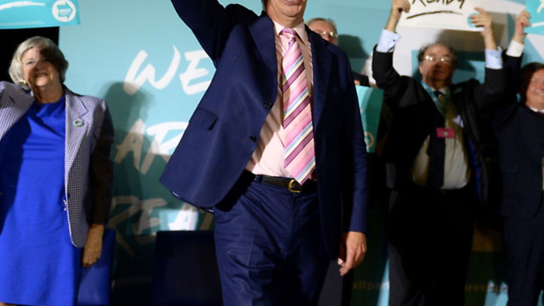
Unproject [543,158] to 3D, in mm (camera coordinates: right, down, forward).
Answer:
(1522, 31, 3880)

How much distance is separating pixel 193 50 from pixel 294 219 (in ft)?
8.26

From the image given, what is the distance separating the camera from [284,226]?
2034 mm

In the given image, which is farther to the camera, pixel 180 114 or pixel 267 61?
pixel 180 114

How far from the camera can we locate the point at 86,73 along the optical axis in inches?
172

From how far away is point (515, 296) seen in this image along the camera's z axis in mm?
3849

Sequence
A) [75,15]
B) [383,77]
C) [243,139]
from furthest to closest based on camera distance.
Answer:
1. [383,77]
2. [75,15]
3. [243,139]

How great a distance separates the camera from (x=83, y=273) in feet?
12.8

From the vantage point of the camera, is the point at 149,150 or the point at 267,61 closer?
the point at 267,61

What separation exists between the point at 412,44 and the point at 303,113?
239cm

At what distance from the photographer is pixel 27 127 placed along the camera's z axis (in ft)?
11.1

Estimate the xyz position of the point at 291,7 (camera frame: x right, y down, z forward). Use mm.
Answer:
(58, -436, 2112)

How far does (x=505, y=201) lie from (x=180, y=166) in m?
2.41

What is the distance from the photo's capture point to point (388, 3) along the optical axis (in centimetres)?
437

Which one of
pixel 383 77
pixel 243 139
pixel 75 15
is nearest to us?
pixel 243 139

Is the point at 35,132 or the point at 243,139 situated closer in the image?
the point at 243,139

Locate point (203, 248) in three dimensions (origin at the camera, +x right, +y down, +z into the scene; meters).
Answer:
(-0.37, 0.52, 3.95)

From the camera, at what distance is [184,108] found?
14.2 feet

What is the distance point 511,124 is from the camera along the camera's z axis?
3.98 metres

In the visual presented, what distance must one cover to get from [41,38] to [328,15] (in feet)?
5.71

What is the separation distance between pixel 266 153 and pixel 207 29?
40 cm

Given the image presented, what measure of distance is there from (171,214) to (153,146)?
1.39 ft

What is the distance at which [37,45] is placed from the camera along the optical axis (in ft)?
11.2
